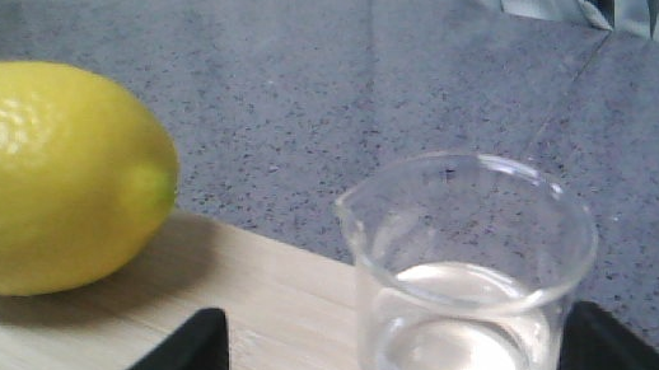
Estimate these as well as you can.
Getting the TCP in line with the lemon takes 8 centimeters left and 2 centimeters up.
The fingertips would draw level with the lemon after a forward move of 5 centimeters.
